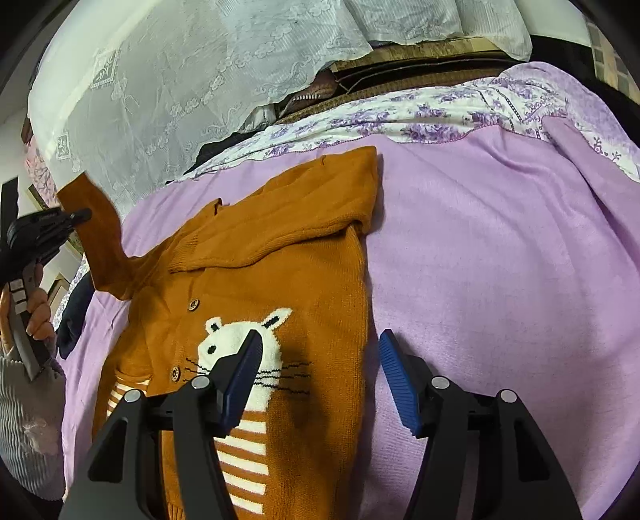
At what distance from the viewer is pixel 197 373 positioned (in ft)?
0.48

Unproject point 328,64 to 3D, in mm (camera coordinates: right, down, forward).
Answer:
(14, -467, 407)

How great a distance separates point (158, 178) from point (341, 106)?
0.72 metres

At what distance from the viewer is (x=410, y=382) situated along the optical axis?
74 millimetres

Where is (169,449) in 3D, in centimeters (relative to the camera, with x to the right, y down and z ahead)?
(-10.3, 12.0, 10.9)

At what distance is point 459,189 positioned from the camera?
0.17 meters

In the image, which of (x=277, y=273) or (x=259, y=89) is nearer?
(x=277, y=273)

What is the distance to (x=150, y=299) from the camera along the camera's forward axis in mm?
245

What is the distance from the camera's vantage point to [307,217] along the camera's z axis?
201 millimetres

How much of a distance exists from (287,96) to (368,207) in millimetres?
505

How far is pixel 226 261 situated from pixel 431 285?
17.8 centimetres

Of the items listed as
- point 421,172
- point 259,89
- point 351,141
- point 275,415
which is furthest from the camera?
point 259,89

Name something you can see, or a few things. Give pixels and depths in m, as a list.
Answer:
- small orange knit cardigan (276, 256): 0.196 m
- purple blanket (500, 260): 0.121 m

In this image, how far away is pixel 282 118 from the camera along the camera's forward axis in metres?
0.55

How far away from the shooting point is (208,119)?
0.56 metres

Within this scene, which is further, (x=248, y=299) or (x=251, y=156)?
(x=251, y=156)

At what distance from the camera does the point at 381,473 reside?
8.1cm

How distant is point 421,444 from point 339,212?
16.0cm
